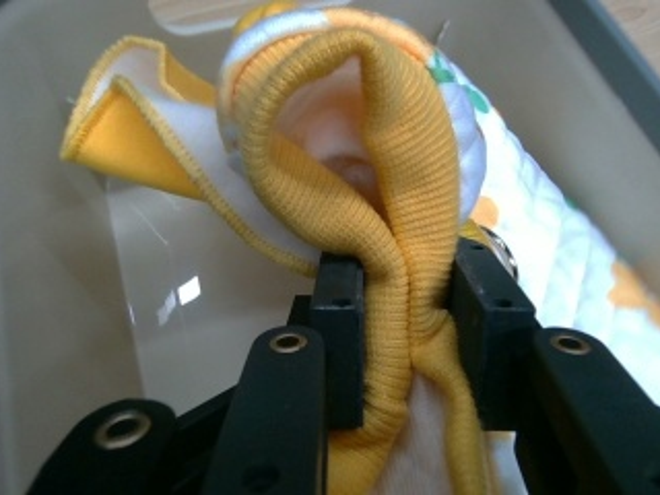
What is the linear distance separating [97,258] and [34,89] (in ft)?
0.202

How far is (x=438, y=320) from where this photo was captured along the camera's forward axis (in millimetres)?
92

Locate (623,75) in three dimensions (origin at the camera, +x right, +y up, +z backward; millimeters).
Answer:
(93, 54, -135)

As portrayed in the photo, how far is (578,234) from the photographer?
0.159m

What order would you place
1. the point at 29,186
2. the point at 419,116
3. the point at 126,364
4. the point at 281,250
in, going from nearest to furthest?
the point at 419,116 → the point at 281,250 → the point at 29,186 → the point at 126,364

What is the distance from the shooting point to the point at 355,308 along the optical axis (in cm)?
7.5

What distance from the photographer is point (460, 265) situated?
0.088m

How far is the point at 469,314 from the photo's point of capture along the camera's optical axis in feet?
0.263

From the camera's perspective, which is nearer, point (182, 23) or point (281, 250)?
point (281, 250)

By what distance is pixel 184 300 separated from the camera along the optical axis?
0.610ft

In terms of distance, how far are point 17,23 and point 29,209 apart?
60 mm

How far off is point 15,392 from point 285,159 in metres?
0.082

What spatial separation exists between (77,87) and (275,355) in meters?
0.156

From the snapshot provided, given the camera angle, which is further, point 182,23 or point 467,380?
point 182,23

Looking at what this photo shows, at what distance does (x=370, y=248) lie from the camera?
0.088 metres

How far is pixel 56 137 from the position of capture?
0.560 feet

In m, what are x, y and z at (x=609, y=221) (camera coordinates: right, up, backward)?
(0.101, 0.009, -0.155)
